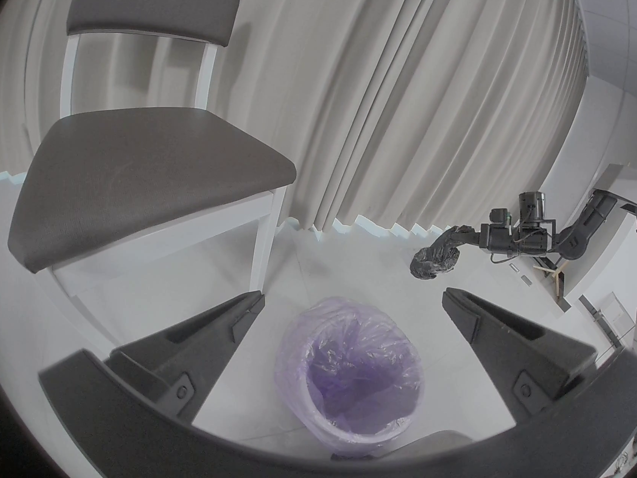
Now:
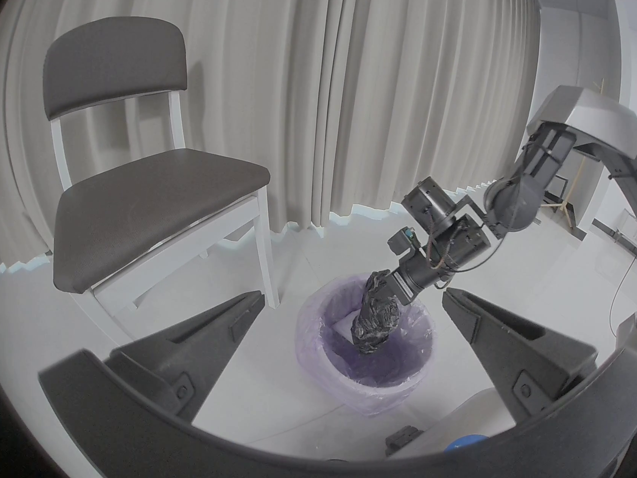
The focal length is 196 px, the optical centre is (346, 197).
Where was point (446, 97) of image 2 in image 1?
[482, 137]
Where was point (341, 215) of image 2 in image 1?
[344, 223]
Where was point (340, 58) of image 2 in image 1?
[396, 66]
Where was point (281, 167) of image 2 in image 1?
[301, 159]
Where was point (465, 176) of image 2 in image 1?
[472, 220]
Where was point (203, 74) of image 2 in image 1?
[249, 37]
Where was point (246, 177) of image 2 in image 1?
[269, 169]
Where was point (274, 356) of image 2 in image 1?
[241, 359]
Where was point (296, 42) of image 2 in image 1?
[355, 36]
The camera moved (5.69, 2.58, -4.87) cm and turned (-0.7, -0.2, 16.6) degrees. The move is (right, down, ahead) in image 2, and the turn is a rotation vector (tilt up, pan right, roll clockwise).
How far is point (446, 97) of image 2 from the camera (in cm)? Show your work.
Match in image 1: (482, 137)
Lens distortion: too large to triangulate
Estimated depth ≈ 101.0 cm
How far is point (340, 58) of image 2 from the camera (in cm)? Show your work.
Match in image 1: (396, 66)
Lens distortion: too large to triangulate
Estimated depth ≈ 61.8 cm
